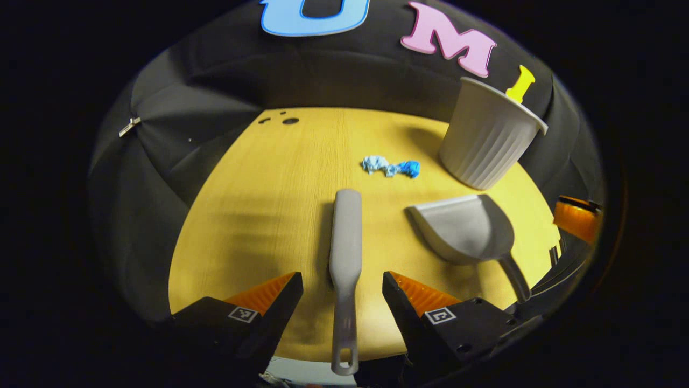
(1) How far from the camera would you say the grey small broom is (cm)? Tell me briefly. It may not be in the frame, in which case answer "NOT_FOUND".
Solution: The grey small broom sits about 16.2 centimetres away.
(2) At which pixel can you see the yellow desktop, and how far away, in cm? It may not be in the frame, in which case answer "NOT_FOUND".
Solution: (258,205), 26.7 centimetres
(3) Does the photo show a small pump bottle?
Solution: no
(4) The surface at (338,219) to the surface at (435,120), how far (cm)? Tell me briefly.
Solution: Close to 67.8 centimetres.
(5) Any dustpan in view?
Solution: yes
